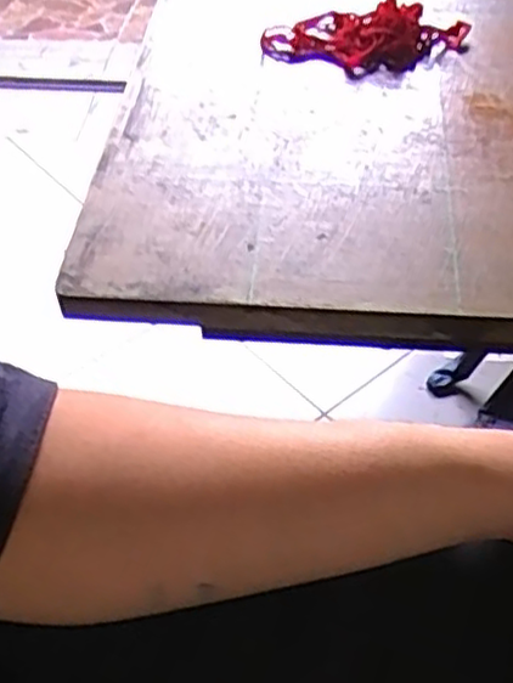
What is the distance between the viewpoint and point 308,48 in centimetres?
54.1

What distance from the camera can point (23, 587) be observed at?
0.25m

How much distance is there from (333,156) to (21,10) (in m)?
2.38

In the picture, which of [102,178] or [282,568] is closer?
[282,568]

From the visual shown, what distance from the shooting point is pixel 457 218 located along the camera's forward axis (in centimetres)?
42.1

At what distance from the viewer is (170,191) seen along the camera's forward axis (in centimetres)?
44.8

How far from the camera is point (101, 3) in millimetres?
2568

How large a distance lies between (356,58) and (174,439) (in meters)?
0.36

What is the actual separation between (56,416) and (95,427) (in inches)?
0.53

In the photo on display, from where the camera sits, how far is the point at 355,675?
258 mm

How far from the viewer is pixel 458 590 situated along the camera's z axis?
0.28 meters

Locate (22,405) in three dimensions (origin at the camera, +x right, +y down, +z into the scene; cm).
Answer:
(-7.6, 2.1, 26.4)

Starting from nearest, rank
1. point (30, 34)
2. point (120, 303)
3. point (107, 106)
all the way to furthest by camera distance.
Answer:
point (120, 303), point (107, 106), point (30, 34)

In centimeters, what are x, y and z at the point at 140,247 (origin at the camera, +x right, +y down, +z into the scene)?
(-5.9, -4.8, 41.7)

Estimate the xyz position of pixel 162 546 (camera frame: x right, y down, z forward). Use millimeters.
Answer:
(-30, 65, 251)

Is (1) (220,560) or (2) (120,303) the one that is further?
(2) (120,303)

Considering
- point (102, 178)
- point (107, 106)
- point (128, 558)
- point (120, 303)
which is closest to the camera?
point (128, 558)

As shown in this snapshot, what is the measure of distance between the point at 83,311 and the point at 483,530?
22.4 centimetres

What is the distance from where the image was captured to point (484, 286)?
393 millimetres

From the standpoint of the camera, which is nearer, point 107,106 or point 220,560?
point 220,560

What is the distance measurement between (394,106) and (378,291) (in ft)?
0.54

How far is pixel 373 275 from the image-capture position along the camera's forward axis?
39.8 cm
